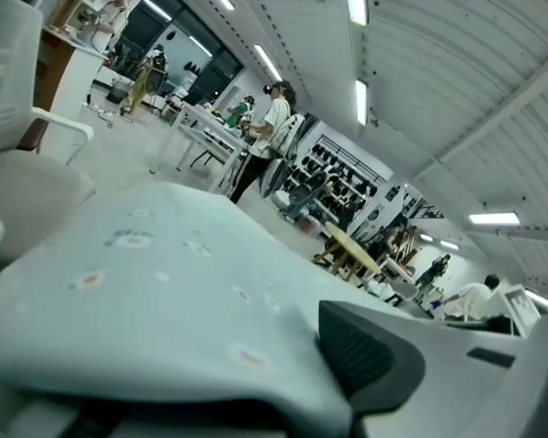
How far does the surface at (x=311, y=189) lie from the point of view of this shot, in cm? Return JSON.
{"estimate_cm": 310.4}
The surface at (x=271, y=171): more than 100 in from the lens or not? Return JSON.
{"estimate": false}
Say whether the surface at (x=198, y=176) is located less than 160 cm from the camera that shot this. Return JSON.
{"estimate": false}
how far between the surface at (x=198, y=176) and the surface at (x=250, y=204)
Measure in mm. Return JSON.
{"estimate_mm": 884}
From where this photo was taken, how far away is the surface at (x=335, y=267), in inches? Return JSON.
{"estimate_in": 45.6}
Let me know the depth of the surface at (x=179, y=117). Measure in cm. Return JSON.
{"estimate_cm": 141.5}
